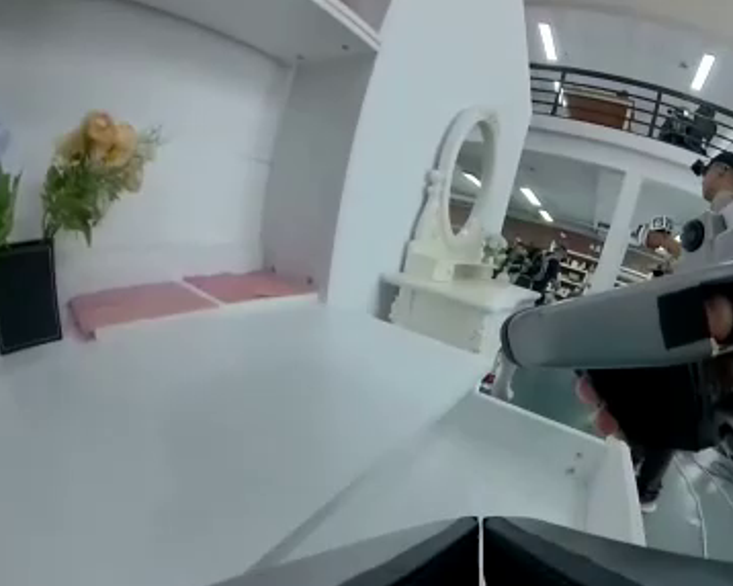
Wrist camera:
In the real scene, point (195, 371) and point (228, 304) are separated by 211 millimeters, point to point.
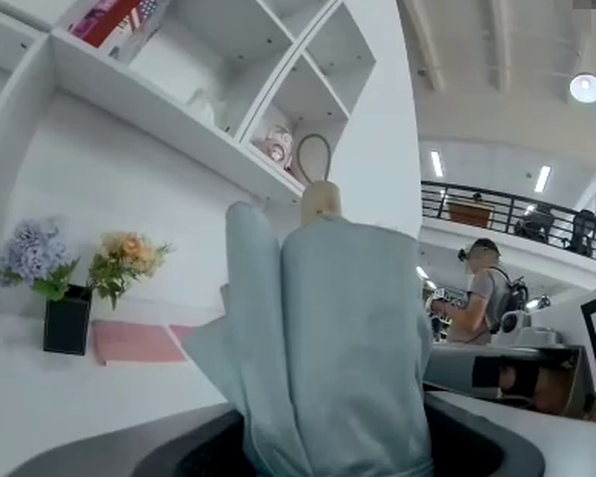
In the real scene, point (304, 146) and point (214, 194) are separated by 326 millimeters, point to point.
